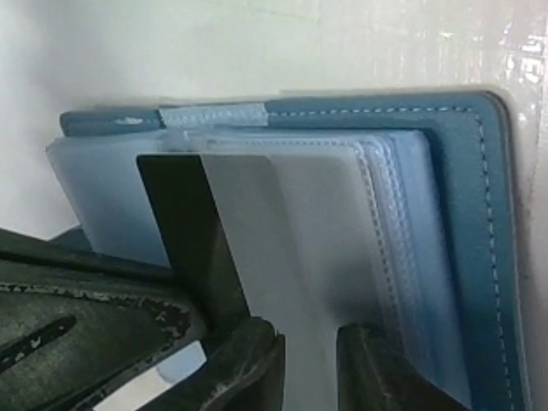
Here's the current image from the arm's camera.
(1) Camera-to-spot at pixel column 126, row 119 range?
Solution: 20.1 centimetres
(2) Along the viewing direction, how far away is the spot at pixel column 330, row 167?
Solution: 13.3 centimetres
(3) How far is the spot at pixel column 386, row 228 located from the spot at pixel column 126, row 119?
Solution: 10.0 centimetres
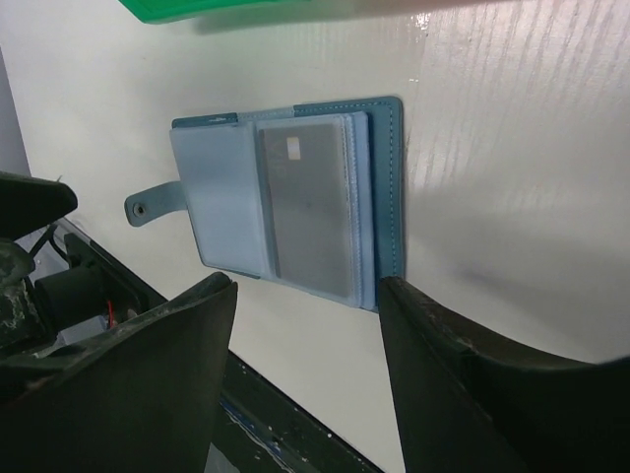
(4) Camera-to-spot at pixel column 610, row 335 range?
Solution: 13.2 centimetres
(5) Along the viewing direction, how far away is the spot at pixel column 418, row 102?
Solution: 15.4 centimetres
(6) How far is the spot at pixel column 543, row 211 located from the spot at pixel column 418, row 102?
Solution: 6.2 centimetres
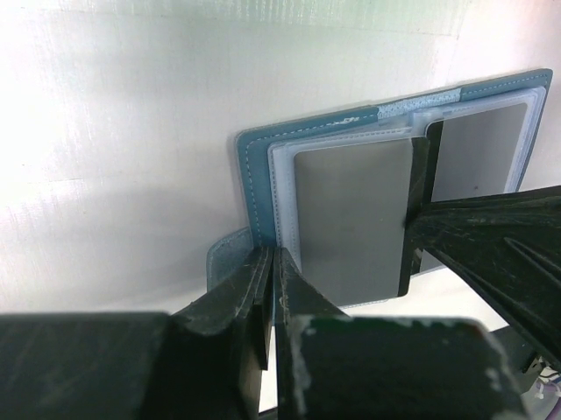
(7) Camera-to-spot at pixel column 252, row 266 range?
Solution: 11.3 centimetres
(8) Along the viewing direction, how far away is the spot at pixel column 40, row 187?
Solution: 10.5 centimetres
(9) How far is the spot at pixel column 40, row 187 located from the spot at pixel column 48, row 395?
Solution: 9.6 centimetres
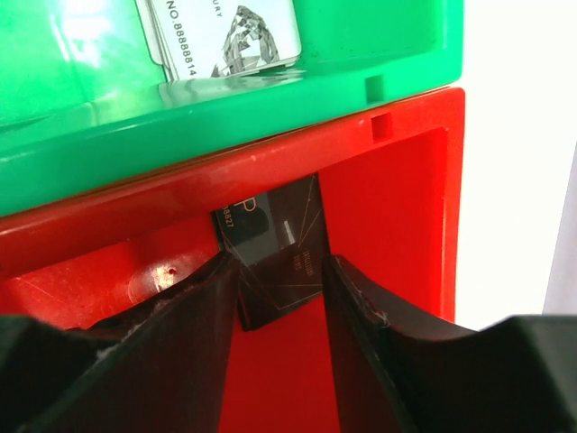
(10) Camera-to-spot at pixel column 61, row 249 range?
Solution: 6.2 centimetres
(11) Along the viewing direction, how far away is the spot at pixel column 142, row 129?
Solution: 6.4 centimetres
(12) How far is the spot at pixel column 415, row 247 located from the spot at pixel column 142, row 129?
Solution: 10.2 centimetres
